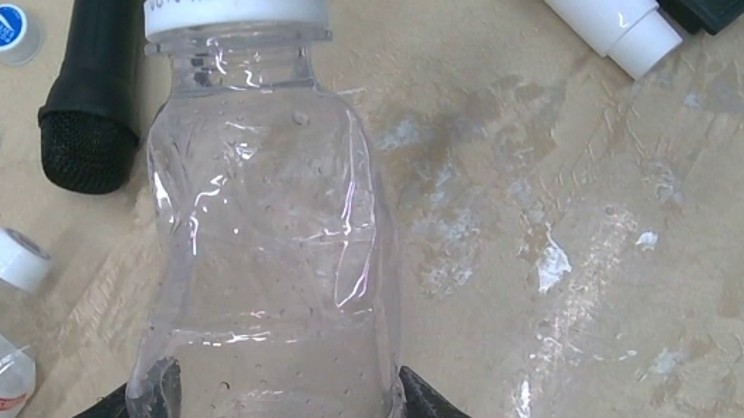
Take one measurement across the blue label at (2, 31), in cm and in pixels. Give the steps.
True size ≈ 2.4 cm
Opposite edges: (2, 6), (2, 47)
Size in the image = 47 − 6 = 41 px
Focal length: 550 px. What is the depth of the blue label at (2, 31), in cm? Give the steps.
Distance from the camera = focal length × true size / size in the image = 550 × 2.4 / 41 = 32.2 cm
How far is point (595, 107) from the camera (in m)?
0.279
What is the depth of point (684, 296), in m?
0.262
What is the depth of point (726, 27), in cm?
27.7
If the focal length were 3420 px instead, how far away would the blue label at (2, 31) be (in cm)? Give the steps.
Distance from the camera = focal length × true size / size in the image = 3420 × 2.4 / 41 = 200.2 cm
